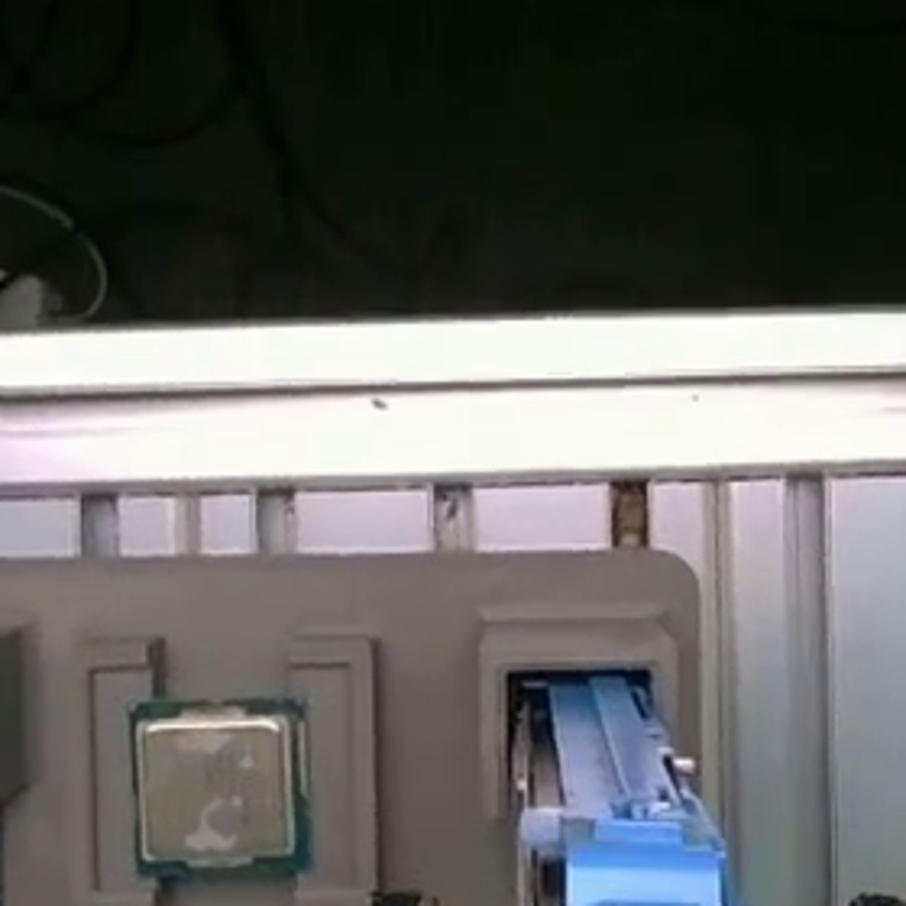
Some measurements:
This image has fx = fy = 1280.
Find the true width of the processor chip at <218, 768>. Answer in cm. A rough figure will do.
3
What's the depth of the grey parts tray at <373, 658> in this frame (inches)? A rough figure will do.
11
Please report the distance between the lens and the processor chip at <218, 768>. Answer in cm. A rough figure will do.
27
